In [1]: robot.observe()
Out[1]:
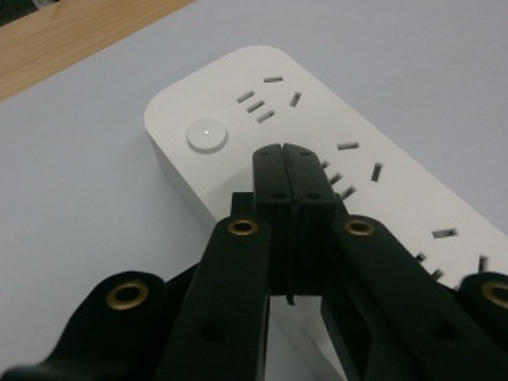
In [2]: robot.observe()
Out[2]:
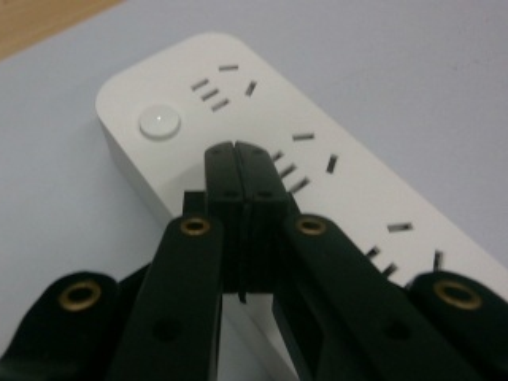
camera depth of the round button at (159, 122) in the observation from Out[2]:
12 centimetres.
